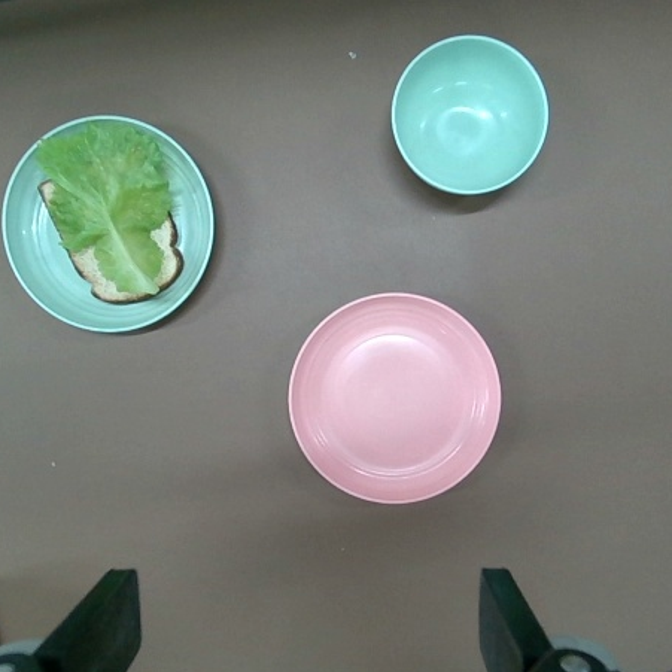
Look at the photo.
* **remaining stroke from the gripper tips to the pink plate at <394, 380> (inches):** 16
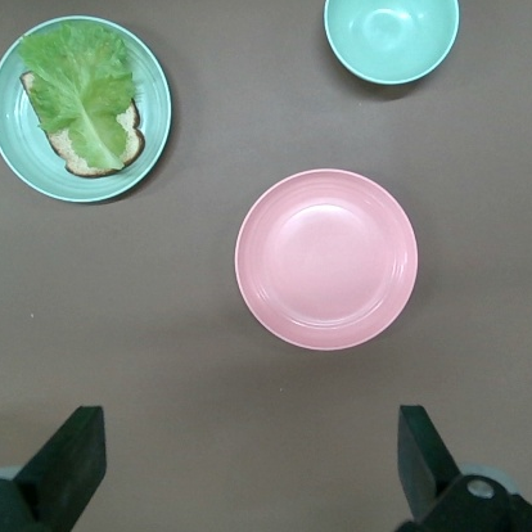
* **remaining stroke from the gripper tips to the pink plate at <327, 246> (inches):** 16
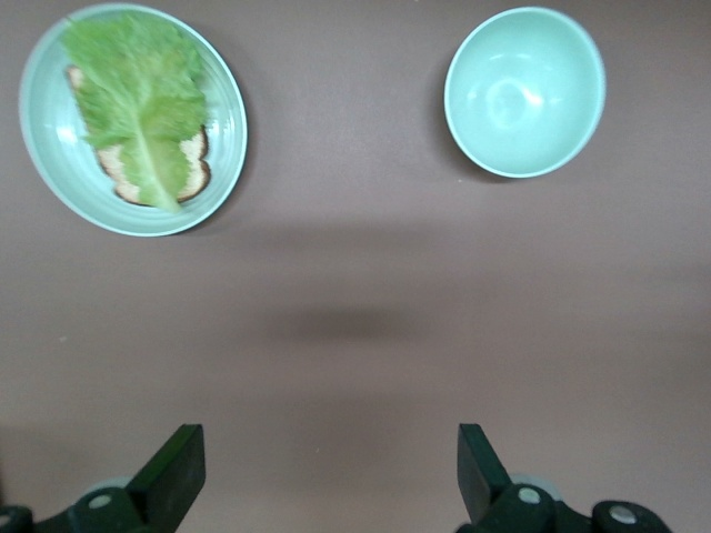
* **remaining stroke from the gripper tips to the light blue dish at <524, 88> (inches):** 10
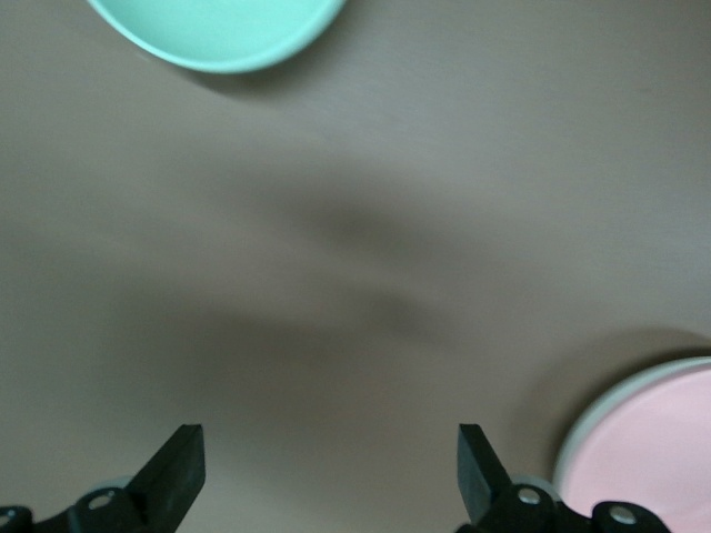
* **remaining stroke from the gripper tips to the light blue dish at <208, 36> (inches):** 3
